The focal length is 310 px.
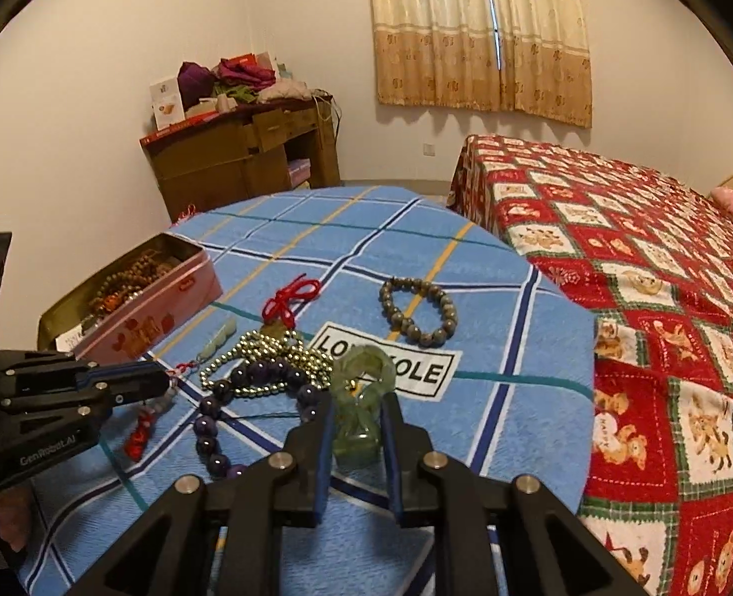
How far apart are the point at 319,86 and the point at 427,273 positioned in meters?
2.193

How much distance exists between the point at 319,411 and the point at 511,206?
0.432 m

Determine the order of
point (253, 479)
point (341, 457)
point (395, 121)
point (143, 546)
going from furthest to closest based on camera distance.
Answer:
point (395, 121), point (341, 457), point (253, 479), point (143, 546)

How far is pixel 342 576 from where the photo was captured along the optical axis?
0.080 meters

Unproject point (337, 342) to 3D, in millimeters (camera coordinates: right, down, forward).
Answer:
(-19, 29, 201)

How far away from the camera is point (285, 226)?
36.0 centimetres

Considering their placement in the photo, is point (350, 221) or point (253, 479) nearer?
point (253, 479)

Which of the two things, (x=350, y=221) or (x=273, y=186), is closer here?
(x=350, y=221)

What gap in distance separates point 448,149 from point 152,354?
2197 millimetres

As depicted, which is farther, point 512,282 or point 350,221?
point 350,221

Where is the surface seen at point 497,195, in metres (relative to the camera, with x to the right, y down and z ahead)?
(0.225, -0.179, 0.472)

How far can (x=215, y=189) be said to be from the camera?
46.78 inches

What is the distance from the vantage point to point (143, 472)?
12.1cm

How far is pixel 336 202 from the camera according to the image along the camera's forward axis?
40.0cm

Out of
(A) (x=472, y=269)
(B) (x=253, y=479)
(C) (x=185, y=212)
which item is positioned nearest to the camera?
(B) (x=253, y=479)

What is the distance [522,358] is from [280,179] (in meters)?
1.416

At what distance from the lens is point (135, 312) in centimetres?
19.5

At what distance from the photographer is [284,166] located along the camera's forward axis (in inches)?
52.93

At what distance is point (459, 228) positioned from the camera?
301mm

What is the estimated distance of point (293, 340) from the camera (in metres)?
0.204

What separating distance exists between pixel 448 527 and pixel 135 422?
8.01 inches

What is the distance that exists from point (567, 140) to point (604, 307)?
7.242 ft

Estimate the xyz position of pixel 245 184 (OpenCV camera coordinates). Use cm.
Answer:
(-49.7, -48.3, 115.6)
